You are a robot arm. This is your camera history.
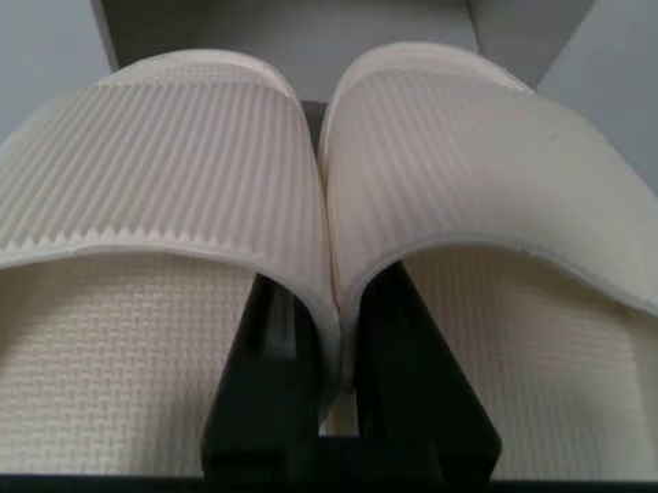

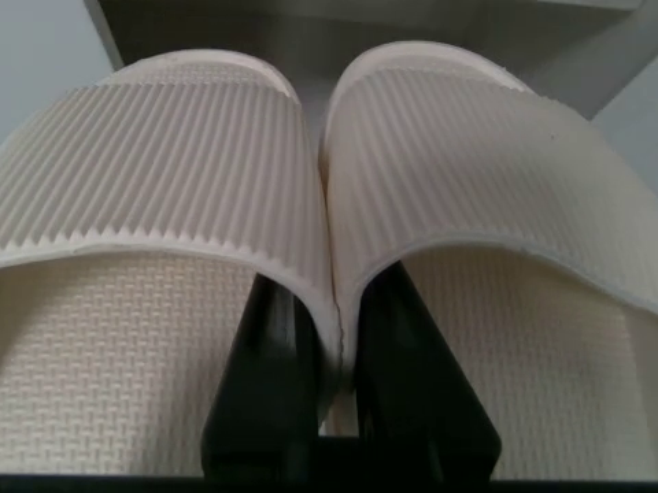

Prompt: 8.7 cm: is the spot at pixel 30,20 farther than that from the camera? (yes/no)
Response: yes

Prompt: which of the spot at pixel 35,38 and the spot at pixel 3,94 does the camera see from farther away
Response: the spot at pixel 3,94

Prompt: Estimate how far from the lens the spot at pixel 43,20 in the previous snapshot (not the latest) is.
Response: 21.8 cm

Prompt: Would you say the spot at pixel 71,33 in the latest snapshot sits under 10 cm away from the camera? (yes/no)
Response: no

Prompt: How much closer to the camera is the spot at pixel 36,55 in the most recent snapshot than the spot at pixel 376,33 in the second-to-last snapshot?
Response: 18.4 cm

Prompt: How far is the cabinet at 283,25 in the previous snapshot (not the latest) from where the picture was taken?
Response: 37.1 cm

